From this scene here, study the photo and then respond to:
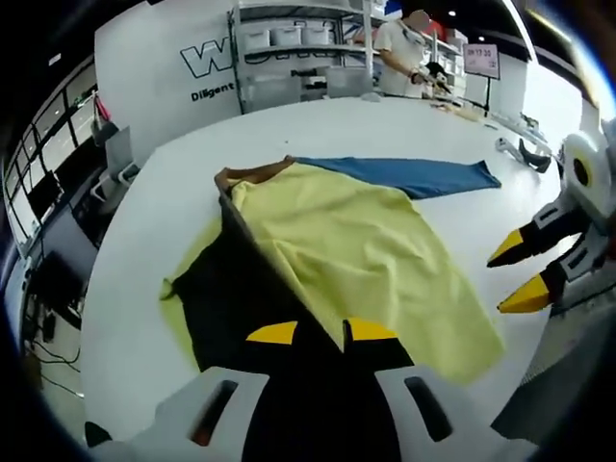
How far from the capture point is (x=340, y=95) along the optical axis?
6.158ft

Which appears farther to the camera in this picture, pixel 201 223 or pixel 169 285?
pixel 201 223

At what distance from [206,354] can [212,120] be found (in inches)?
102.85

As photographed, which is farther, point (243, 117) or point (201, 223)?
point (243, 117)

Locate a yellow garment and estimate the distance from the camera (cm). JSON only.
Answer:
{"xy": [356, 241], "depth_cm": 21.2}

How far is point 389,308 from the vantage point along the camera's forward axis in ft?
0.507

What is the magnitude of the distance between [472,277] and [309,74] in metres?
2.960

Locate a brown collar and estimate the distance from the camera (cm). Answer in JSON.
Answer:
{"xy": [252, 174], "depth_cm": 30.9}

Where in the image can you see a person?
(404,53)

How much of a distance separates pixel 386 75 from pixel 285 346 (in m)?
1.603

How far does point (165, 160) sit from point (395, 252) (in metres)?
0.709

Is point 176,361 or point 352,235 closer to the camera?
point 176,361

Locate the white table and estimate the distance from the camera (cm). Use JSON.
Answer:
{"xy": [144, 250], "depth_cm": 22.8}

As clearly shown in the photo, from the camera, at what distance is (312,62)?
2068 millimetres

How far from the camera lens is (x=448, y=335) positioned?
0.129 m

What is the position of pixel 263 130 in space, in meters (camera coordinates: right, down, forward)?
(-0.153, -0.306, 0.559)

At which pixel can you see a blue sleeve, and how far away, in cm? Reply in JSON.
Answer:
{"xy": [414, 175], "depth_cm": 30.6}

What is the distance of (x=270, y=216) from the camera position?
0.244 metres

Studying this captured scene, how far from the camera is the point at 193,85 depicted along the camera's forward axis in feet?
5.291

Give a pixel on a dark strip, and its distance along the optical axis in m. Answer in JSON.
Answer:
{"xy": [231, 289], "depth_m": 0.174}

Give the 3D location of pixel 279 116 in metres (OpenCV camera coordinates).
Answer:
(-0.128, -0.434, 0.688)

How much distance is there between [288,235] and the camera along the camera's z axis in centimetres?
22.5

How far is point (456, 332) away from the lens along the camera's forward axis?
12.8 cm
